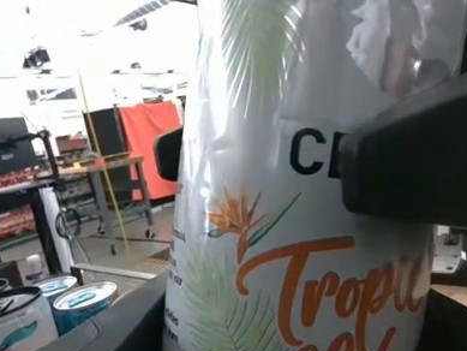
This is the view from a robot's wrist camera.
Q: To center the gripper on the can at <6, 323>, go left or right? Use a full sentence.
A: To line up with the can at <6, 323>, the gripper must shift left.
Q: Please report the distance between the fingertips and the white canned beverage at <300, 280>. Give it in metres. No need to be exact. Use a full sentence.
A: The white canned beverage at <300, 280> lies roughly 0.04m from the fingertips.
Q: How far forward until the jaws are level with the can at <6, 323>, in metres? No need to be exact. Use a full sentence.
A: The approach-axis offset between the TCP and the can at <6, 323> is 0.12m.
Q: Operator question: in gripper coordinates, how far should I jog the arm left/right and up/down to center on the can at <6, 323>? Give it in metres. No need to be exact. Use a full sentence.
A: Aligning the claw with the can at <6, 323> in the gripper's own frame takes 0.17m left and 0.10m down.
